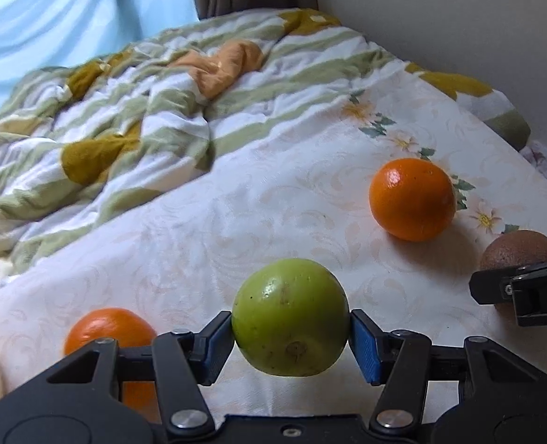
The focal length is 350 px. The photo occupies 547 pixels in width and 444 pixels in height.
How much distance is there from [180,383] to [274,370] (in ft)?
0.21

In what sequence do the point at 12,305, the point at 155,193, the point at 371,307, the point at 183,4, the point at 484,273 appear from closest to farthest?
the point at 484,273 → the point at 371,307 → the point at 12,305 → the point at 155,193 → the point at 183,4

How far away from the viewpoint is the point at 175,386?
7.4 centimetres

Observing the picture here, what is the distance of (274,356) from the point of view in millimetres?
127

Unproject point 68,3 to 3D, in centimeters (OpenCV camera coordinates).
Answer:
(-75.2, -80.3, 91.4)

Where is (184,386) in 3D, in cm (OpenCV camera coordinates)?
(-2.1, 3.8, 7.4)

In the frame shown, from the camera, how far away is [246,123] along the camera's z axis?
2.064 ft

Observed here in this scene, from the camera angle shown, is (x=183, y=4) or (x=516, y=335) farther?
(x=183, y=4)

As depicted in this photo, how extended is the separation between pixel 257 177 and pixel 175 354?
0.19m

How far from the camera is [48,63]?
1.02 meters

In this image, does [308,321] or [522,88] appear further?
[522,88]

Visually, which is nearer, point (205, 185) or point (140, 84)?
point (205, 185)

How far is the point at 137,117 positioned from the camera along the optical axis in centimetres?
65.6

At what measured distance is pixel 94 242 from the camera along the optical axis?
0.25 metres

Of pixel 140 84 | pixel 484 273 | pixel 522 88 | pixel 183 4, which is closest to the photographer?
pixel 484 273

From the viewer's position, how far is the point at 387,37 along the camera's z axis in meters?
0.91

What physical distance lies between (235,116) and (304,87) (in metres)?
0.15

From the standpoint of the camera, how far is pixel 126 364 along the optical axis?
93mm

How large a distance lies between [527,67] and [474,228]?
0.62 meters

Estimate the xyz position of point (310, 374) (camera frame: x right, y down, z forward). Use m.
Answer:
(0.015, 0.063, 0.134)

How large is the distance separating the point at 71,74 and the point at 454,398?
3.717ft

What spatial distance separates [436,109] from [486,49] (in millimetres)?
558

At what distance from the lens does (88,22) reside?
101.0 centimetres
